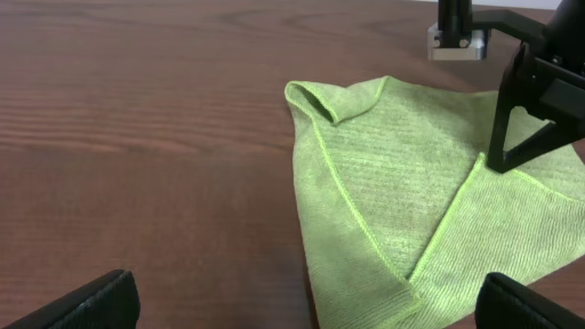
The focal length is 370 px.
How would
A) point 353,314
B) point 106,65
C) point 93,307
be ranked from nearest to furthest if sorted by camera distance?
point 93,307 < point 353,314 < point 106,65

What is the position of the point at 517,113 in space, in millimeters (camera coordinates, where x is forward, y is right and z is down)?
(378, 235, -53)

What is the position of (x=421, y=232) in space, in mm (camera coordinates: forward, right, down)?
(275, 96, 51)

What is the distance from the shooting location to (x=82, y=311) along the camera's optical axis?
2.95 inches

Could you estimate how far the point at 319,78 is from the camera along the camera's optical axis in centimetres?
41.1

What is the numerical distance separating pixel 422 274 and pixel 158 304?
0.561 ft

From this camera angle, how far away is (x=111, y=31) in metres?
0.45

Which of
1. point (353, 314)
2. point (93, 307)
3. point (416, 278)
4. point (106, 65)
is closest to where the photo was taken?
point (93, 307)

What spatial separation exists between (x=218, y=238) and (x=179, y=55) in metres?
0.25

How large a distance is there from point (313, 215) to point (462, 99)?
9.45 inches

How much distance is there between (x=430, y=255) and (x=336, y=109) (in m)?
0.14

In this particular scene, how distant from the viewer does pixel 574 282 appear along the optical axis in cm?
25.5

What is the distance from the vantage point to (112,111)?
346 mm

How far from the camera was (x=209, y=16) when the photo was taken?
1.625 ft

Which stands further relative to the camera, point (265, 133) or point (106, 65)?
point (106, 65)

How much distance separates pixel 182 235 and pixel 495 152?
25.4 centimetres

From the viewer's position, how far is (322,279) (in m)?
0.24

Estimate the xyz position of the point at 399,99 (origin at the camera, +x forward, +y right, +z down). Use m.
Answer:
(0.382, 0.111, -0.067)

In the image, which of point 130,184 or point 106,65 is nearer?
point 130,184

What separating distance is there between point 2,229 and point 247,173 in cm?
17.0

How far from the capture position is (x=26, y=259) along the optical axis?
0.787 ft

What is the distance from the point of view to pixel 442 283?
0.25 m

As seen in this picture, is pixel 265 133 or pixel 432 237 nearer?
pixel 432 237
